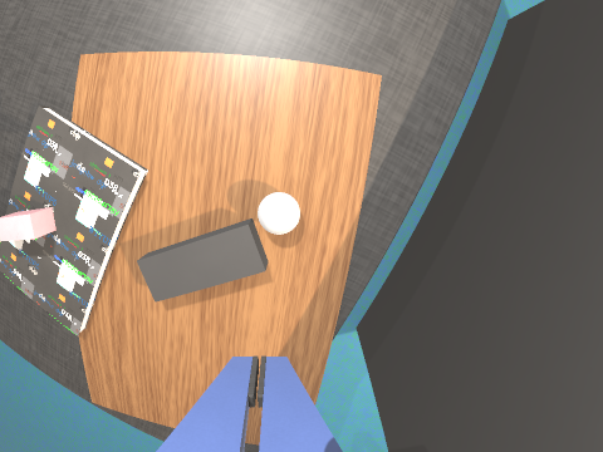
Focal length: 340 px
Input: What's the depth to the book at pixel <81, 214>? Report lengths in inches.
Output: 12.4
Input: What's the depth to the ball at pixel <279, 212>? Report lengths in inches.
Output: 11.6
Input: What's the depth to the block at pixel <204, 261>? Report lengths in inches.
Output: 12.5
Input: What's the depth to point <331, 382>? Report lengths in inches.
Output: 49.7
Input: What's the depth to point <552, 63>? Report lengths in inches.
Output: 24.6
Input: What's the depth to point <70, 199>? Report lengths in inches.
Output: 12.3
